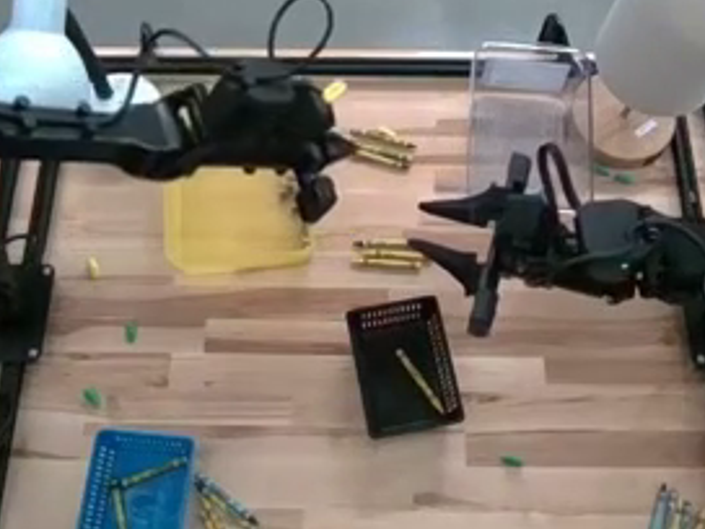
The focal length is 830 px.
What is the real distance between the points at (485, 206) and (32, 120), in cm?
42.8
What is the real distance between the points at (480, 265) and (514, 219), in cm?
7.3
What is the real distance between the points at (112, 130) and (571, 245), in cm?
44.9
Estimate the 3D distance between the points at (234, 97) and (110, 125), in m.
0.122
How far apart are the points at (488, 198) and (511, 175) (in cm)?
3.4
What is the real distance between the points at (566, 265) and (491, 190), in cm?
10.1
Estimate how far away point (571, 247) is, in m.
0.778
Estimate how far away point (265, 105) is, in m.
0.819
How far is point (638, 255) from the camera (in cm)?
69.6
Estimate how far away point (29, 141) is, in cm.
72.7
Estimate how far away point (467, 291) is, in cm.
80.7
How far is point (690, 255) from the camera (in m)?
0.759
